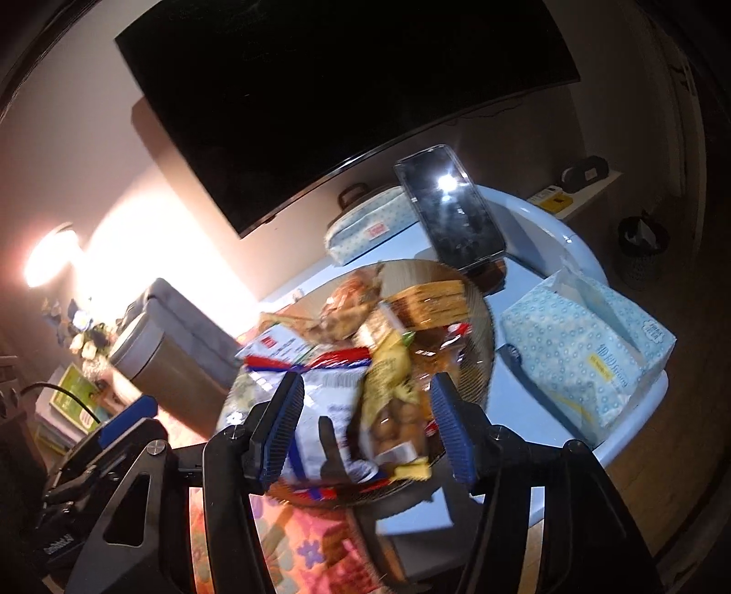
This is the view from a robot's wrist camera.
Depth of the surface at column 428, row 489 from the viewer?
183 millimetres.
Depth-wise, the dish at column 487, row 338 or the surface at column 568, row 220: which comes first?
The dish at column 487, row 338.
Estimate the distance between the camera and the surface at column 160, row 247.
496 millimetres.
